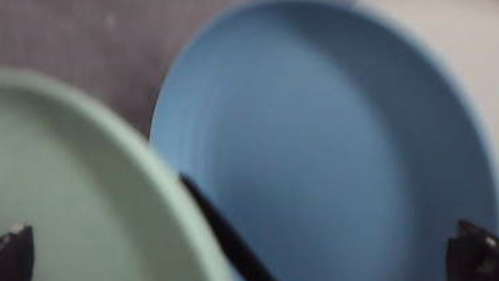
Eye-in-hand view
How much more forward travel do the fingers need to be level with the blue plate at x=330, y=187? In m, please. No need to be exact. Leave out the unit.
0.17
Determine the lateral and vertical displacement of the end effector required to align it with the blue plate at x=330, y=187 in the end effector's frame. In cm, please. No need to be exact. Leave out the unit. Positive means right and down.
+4, +7
